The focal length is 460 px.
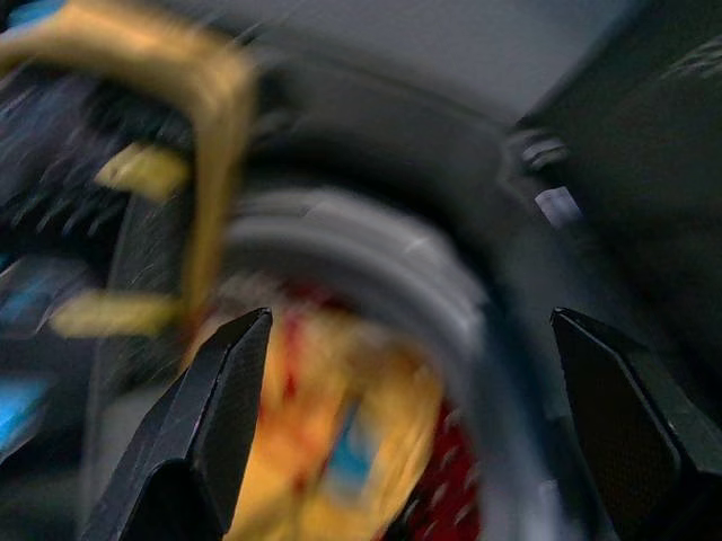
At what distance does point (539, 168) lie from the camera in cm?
41.5

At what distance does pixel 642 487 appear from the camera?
0.074 meters

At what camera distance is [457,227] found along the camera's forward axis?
17.96 inches

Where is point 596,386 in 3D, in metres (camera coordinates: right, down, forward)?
(0.046, 0.024, 0.089)

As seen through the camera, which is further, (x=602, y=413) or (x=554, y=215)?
(x=554, y=215)

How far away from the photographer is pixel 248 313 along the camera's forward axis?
109mm

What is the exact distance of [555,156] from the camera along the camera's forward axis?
0.408m

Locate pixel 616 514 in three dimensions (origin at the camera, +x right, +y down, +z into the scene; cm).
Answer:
(4.7, 4.5, 8.3)

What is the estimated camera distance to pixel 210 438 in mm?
71

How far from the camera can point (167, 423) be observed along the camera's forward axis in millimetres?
73

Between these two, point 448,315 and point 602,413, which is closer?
point 602,413

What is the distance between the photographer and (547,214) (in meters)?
0.401

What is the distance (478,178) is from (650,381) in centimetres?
37.5

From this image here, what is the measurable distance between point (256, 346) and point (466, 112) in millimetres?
362

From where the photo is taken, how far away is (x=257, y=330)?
0.100 meters

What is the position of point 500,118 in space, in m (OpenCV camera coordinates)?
(0.125, -0.129, 0.405)

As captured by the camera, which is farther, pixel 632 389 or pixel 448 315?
pixel 448 315

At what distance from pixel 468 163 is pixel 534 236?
3.51 inches

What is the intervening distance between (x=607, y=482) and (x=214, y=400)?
0.074 m

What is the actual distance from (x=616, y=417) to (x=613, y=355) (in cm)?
1.1

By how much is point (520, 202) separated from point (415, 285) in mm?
123
